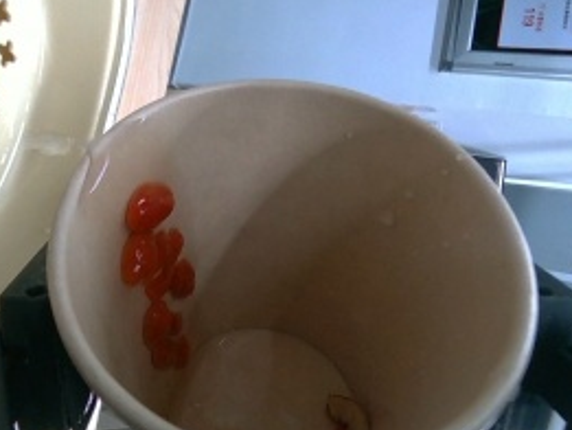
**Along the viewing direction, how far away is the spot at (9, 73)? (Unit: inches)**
5.0 in

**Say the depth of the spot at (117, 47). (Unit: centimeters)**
13.9 cm

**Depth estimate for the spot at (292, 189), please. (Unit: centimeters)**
11.2 cm

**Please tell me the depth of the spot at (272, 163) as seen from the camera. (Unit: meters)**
0.106 m

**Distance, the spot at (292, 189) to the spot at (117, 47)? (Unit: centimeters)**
7.4 cm

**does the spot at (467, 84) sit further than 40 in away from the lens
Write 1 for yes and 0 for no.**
1

